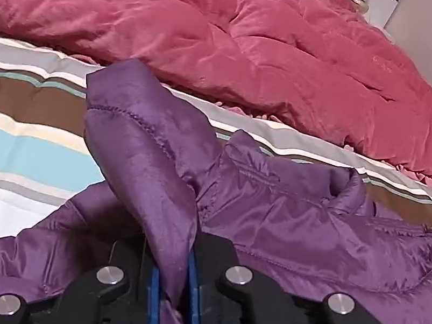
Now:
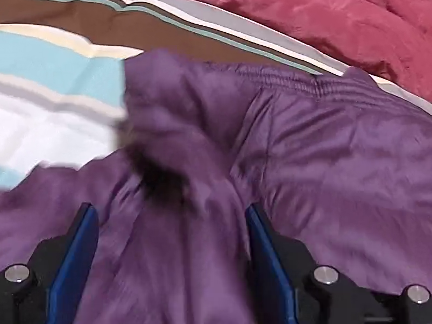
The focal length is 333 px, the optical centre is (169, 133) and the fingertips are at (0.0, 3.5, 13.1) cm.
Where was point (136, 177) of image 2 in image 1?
[62, 242]
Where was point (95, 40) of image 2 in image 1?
[19, 118]
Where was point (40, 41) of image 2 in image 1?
out of view
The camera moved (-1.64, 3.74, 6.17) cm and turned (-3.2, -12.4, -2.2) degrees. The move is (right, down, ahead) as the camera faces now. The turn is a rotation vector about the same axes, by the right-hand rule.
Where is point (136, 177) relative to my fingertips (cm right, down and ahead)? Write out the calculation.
Match in image 1: (62, 242)
Lens distortion: too large to triangulate
Depth by eye ~ 14.2 cm
Right of the camera = (x - centre x) * depth / focal length = (136 - 169) * 14.2 / 333 = -1.4 cm
Down from the camera = (y - centre y) * depth / focal length = (177 - 133) * 14.2 / 333 = 1.9 cm
Offset = (right, down, depth) - fingertips = (-1.4, 1.9, 14.2) - (0.0, 3.5, 13.1) = (-1.4, -1.6, 1.1) cm
If I closed now, would that point be between the fingertips? no
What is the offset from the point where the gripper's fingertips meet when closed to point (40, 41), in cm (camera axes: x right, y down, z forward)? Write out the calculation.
Match in image 1: out of view, so can't triangulate
Depth by eye ~ 23.2 cm
Right of the camera ~ -9.8 cm
Down from the camera ~ -7.0 cm
Offset = (right, down, depth) - fingertips = (-9.8, -7.0, 23.2) - (0.0, 3.5, 13.1) = (-9.8, -10.5, 10.1) cm
If I closed now, would that point be between the fingertips? no
